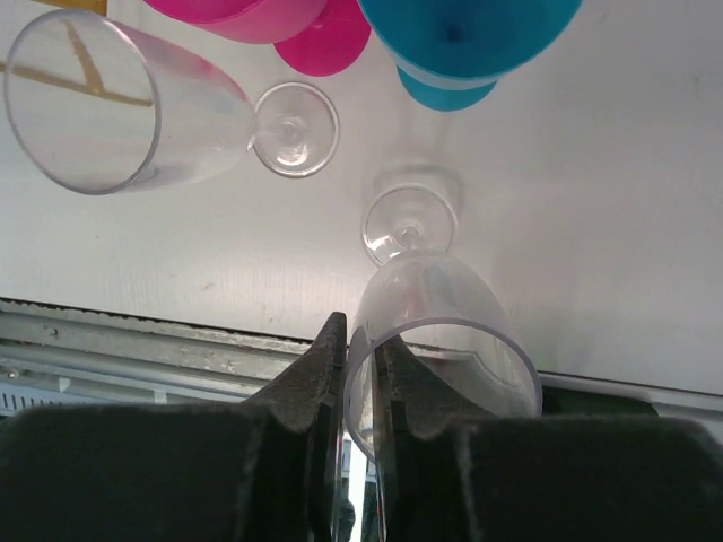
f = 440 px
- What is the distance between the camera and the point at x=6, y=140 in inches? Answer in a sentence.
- In this image, the depth of the point at x=6, y=140 is roughly 14.7 inches.
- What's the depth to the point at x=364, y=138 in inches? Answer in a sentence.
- Seen from the camera, the point at x=364, y=138 lies at a depth of 12.8 inches.
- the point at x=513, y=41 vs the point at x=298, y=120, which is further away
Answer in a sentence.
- As for the point at x=513, y=41 and the point at x=298, y=120, the farther away is the point at x=298, y=120.
